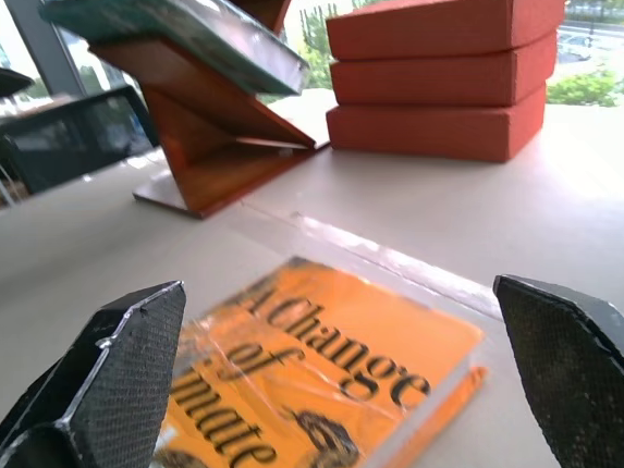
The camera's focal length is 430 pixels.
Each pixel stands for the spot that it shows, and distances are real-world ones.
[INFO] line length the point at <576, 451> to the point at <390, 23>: 17.8 in.
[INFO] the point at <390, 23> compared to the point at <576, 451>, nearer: The point at <576, 451>.
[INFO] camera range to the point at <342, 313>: 9.1 in.
